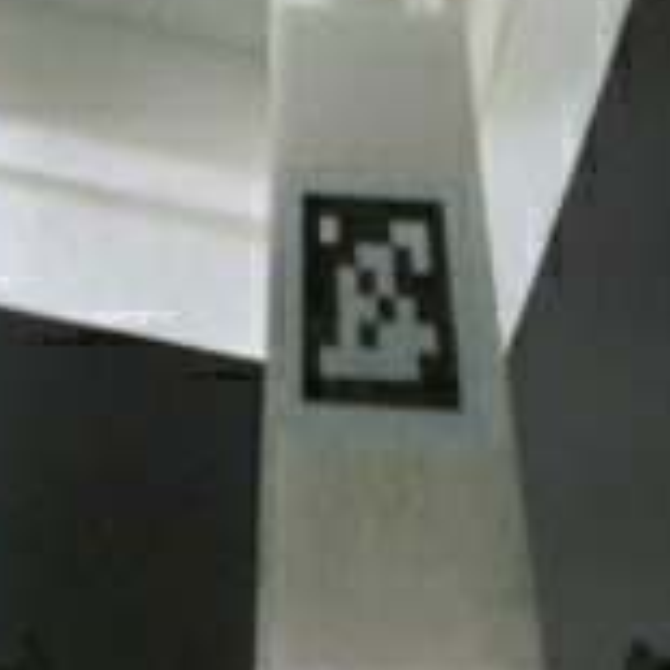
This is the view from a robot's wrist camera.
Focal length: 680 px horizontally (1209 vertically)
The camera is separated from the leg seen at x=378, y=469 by 79 millimetres.
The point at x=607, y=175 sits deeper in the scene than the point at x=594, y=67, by 47 millimetres.
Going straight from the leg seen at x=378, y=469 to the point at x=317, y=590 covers 11 millimetres.
